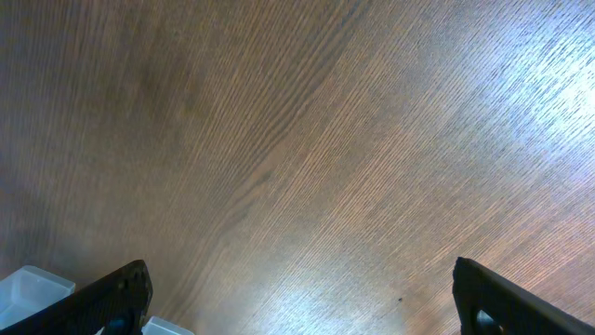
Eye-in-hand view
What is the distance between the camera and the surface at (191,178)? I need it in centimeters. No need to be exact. 29cm.
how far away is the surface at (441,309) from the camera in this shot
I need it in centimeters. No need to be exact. 33cm.
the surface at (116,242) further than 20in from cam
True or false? False.
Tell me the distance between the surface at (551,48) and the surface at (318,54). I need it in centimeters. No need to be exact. 16cm.
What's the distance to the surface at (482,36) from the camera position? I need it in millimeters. 211mm.
